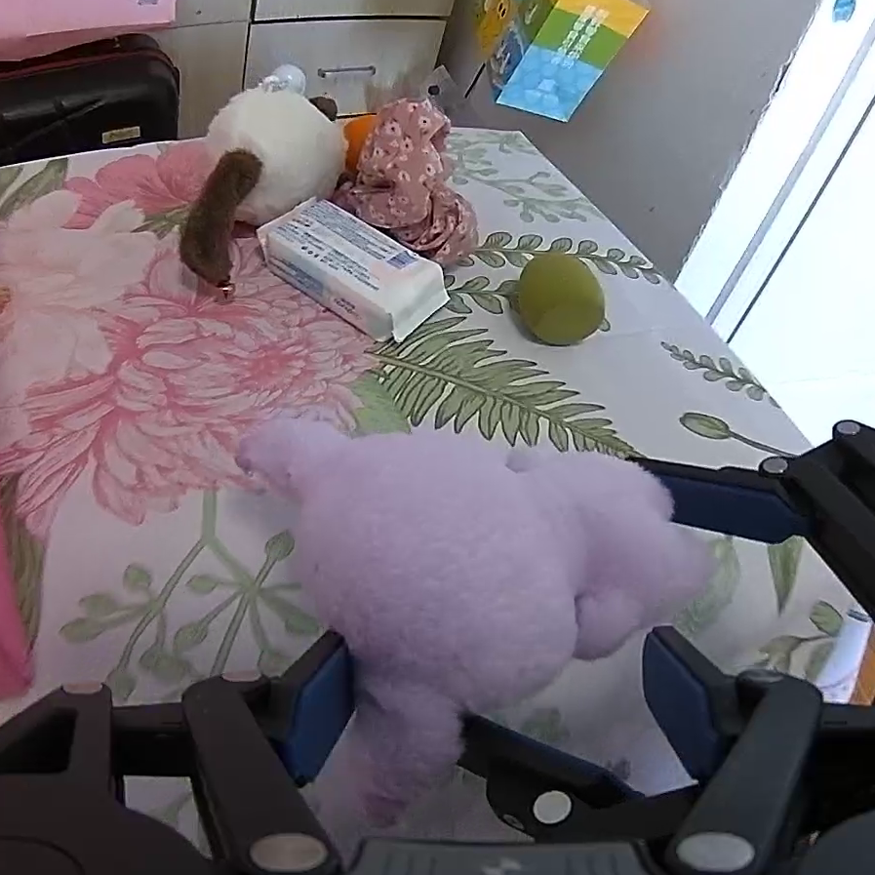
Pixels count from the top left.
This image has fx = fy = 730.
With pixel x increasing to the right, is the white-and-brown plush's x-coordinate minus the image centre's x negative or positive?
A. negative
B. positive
A
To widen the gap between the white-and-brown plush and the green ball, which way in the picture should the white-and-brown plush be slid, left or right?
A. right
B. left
B
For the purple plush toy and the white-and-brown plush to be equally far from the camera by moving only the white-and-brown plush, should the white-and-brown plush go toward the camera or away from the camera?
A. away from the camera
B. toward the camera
B
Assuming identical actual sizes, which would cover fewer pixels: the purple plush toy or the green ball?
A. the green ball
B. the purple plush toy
A
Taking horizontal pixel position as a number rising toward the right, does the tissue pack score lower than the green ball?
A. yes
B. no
A
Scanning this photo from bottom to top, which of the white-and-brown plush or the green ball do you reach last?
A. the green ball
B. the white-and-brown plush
B
